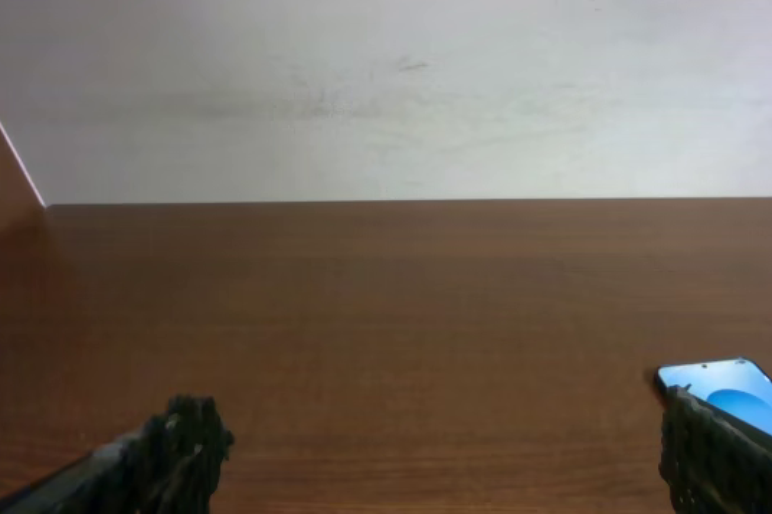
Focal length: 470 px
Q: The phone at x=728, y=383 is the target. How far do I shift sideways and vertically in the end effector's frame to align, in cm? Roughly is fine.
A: Shift 20 centimetres to the right and 15 centimetres down.
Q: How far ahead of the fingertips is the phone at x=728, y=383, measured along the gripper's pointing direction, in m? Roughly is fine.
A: 0.18 metres from the fingertips.
